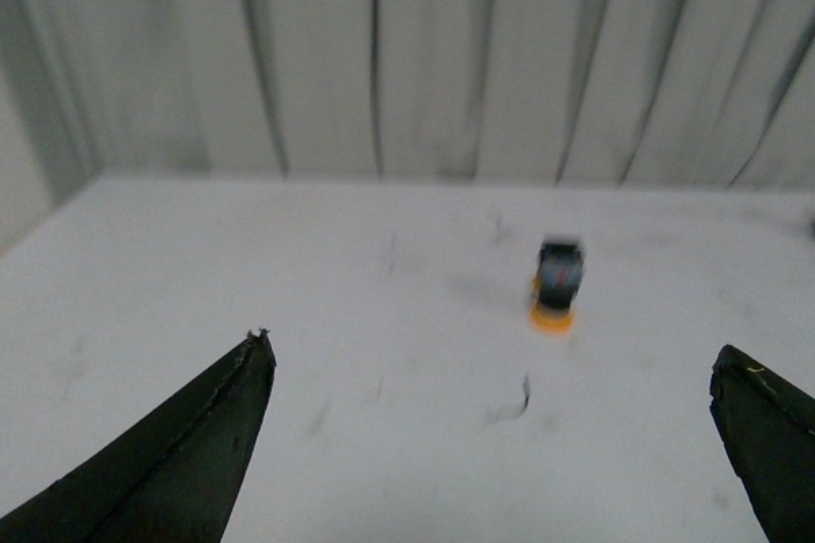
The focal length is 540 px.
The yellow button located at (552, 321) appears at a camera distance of 467 millimeters.
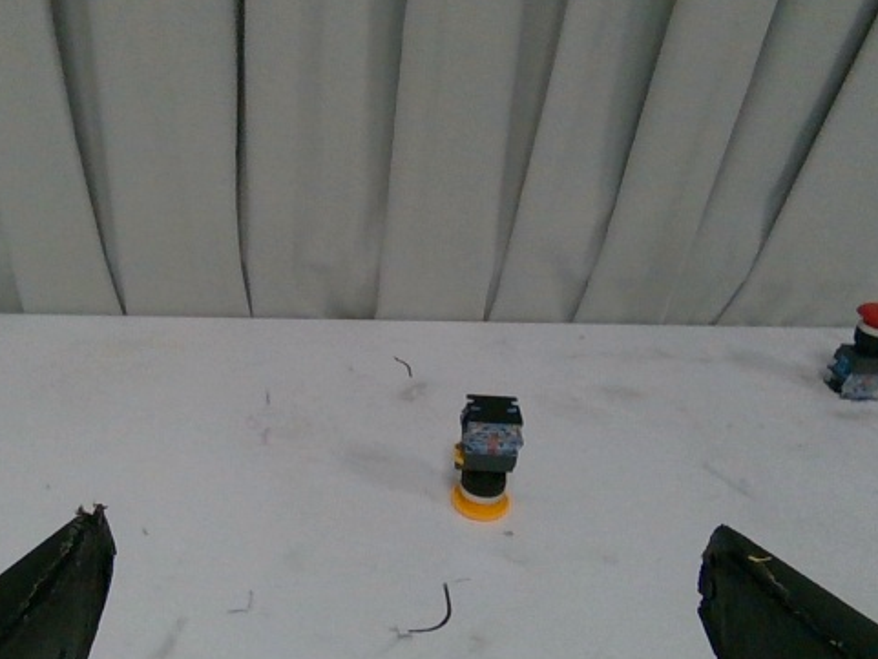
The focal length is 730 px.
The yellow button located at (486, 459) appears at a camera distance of 450 millimeters.
